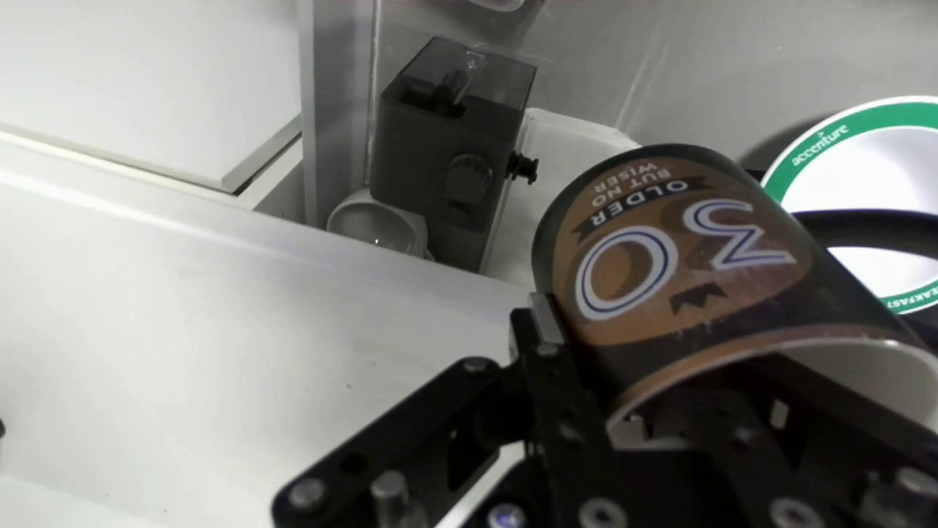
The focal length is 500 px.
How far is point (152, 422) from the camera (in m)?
0.499
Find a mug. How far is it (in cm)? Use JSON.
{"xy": [681, 250], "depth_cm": 12.5}
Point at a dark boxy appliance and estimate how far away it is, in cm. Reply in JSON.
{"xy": [447, 161], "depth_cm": 30.6}
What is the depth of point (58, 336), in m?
0.434
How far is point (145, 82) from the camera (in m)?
0.439
